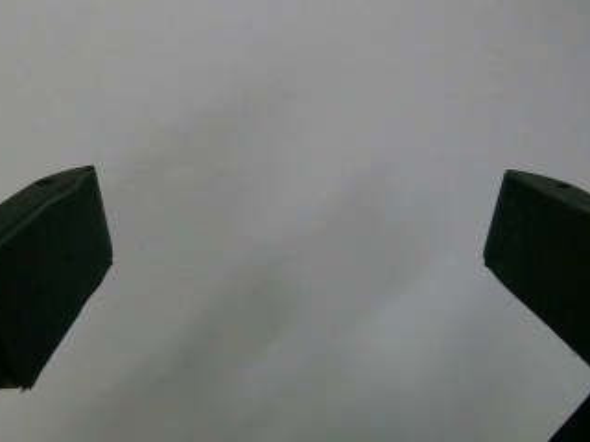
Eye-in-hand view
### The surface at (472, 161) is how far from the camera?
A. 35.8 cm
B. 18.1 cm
B

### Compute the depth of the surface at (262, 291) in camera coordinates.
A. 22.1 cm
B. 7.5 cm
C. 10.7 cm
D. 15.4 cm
D

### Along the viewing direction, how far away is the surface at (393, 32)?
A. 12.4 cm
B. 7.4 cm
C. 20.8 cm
C

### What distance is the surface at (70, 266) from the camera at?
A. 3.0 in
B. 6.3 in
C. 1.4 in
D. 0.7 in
A

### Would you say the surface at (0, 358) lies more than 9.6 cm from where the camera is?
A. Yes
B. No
B

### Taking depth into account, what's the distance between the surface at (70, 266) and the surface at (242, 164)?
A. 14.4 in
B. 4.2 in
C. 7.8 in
B

